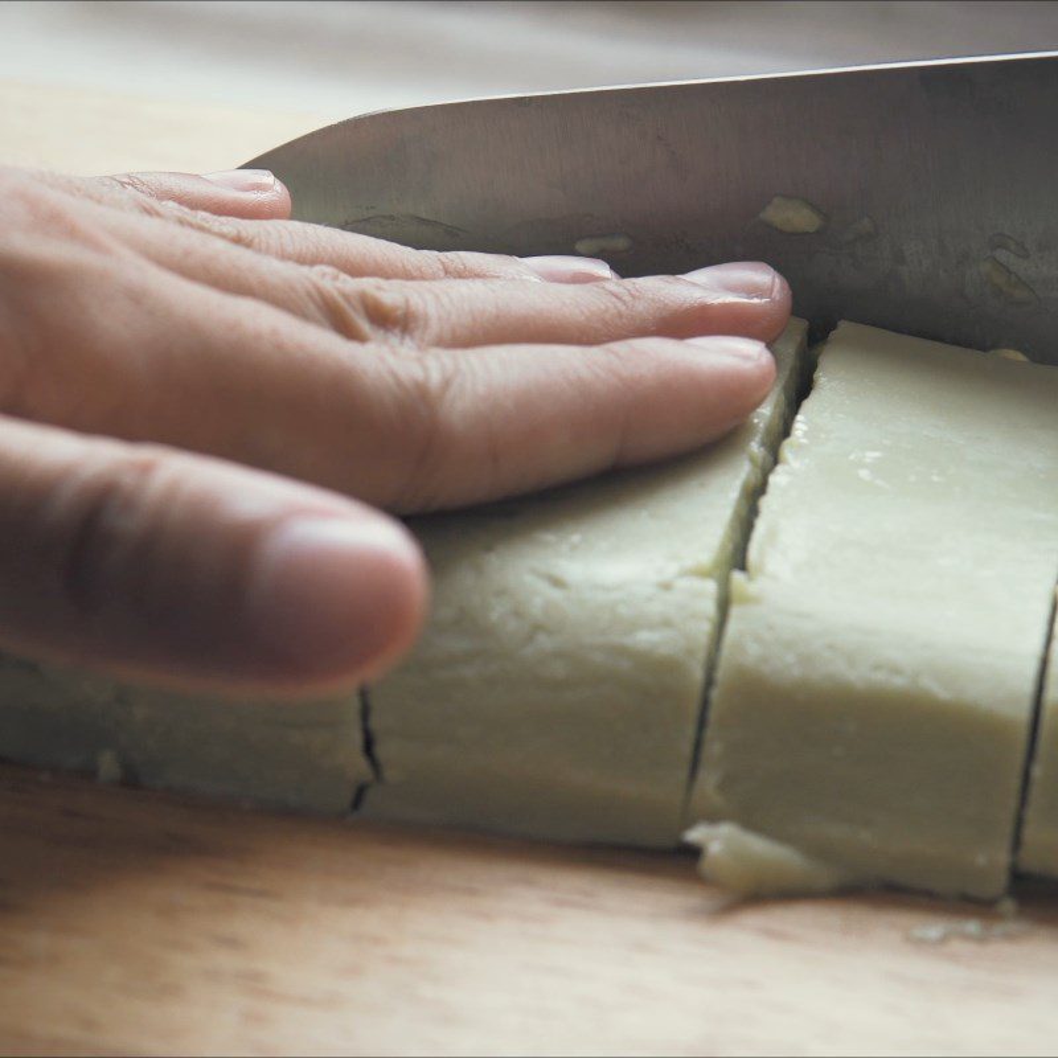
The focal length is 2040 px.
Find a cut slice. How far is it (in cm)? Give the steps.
Pixel: (574, 647)
Endpoints: (435, 821), (804, 325)
Size in the image = √((804 - 435)² + (821 - 325)²) = 618 px
Physical size ≈ 7.0 cm
Distance from the camera = focal length × physical size / size in the image = 2040 × 7.0 / 618 = 23.1 cm
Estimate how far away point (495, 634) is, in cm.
23.0
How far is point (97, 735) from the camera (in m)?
0.241
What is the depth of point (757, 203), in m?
0.288
